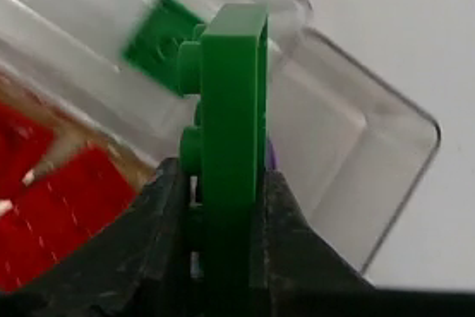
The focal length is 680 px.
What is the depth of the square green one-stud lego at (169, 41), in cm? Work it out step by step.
Actual size ≈ 3.1 cm
Edge pixels: (148, 74), (190, 11)
Apparent size = sqrt((190 - 148)^2 + (74 - 11)^2) = 76 px
Distance from the camera = focal length * actual size / apparent size = 680 * 3.1 / 76 = 27.7 cm
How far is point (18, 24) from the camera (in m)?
0.28
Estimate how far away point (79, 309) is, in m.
0.07
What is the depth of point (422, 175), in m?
0.34
